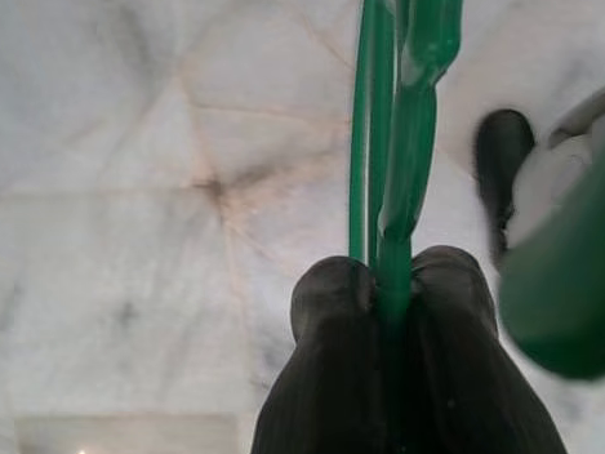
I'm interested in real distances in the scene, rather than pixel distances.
**Please compute the straight-line distance between the point at <45, 329> and the point at <231, 204>.**
0.331 m

**Estimate the distance that separates the point at <471, 84> and the point at <327, 213>.**
0.218 m

**closer one? the point at <27, 378> / the point at <327, 213>**
the point at <327, 213>

